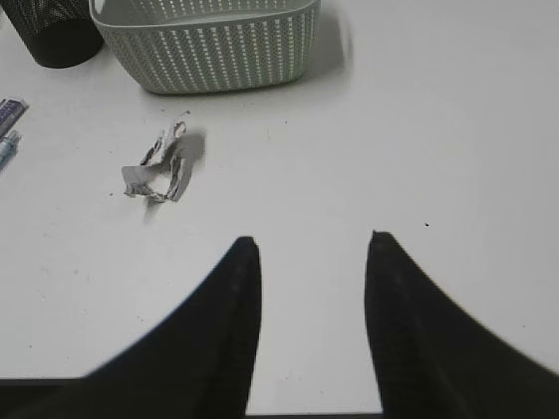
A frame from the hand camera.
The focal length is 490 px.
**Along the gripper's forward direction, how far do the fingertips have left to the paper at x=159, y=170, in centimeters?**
28.5cm

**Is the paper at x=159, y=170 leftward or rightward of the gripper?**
Left

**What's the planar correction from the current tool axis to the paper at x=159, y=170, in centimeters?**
Left by 12.8cm, then down by 9.9cm

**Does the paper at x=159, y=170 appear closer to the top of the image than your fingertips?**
Yes

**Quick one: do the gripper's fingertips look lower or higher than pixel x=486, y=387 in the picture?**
Higher

